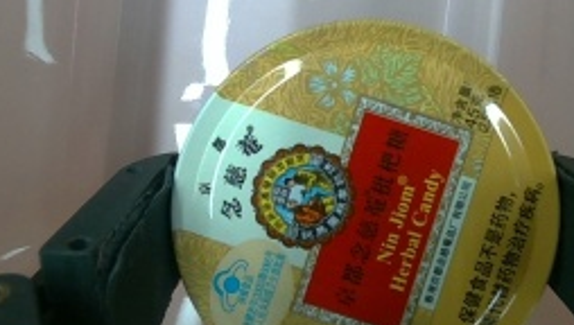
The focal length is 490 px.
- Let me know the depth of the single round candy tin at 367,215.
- Maybe 8.3 centimetres.
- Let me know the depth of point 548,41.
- Maybe 18.7 centimetres.
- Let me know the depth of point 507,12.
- Maybe 18.8 centimetres.
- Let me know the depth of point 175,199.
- Maybe 8.7 centimetres.
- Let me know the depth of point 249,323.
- Maybe 8.7 centimetres.
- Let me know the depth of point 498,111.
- Maybe 8.1 centimetres.
